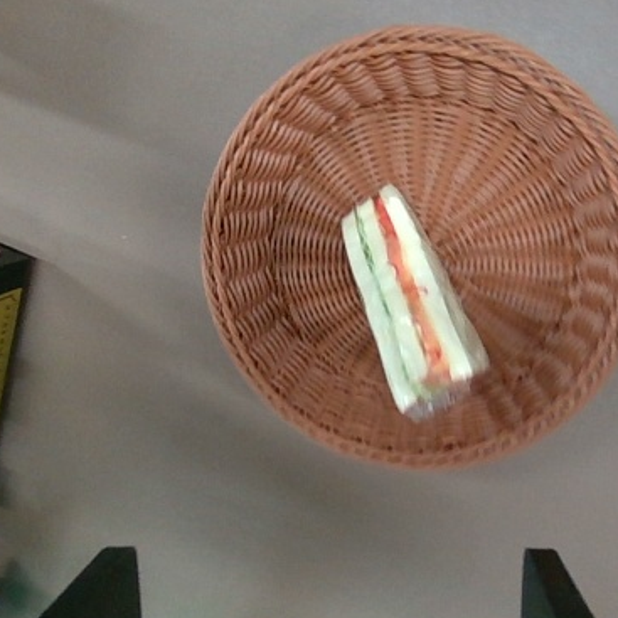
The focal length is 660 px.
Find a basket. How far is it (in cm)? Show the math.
Pixel: (265, 172)
Opposite edges: (424, 27), (424, 467)
Size in pixels = 467 − 27 = 440 px
True size ≈ 29.1 cm
Depth = focal length × true size ÷ size in pixels = 660 × 29.1 ÷ 440 = 43.6 cm
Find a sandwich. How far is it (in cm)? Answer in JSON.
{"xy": [413, 300], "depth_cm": 40.1}
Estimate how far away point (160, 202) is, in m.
0.494
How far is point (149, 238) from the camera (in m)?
0.504
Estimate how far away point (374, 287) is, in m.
0.419
